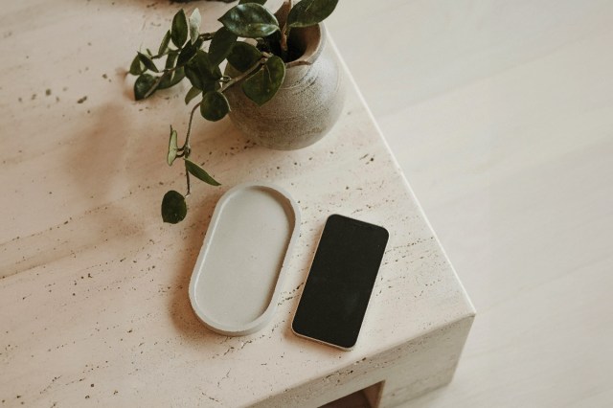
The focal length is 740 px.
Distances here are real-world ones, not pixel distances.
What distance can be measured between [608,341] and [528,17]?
25.0 inches

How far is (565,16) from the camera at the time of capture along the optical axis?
144cm

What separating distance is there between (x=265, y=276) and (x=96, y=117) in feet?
1.15

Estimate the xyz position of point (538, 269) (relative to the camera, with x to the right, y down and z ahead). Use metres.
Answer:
(0.38, 0.11, 1.23)

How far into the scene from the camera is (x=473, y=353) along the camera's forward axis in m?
1.18

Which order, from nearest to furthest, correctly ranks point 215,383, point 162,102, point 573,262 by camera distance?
point 215,383
point 162,102
point 573,262

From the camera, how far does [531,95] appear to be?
1363 millimetres

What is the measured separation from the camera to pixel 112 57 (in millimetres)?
1088

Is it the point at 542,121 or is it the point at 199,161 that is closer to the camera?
the point at 199,161

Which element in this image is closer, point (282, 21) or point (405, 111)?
point (282, 21)

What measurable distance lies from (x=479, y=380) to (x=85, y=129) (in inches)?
27.7

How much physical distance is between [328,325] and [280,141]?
234 mm

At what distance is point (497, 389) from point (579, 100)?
56 centimetres

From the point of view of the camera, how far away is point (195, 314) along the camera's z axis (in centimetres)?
89

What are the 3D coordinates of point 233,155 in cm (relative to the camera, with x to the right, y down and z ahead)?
(-10, -7, 100)

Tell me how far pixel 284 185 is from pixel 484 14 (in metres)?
0.69

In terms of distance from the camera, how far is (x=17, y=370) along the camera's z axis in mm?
883

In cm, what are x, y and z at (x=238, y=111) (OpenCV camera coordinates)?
(-8, -11, 90)

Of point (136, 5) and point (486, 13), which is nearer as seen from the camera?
point (136, 5)

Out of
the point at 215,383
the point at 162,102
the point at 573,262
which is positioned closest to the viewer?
the point at 215,383

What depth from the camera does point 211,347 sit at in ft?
2.87

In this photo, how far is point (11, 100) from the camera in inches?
41.9

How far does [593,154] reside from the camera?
131 centimetres
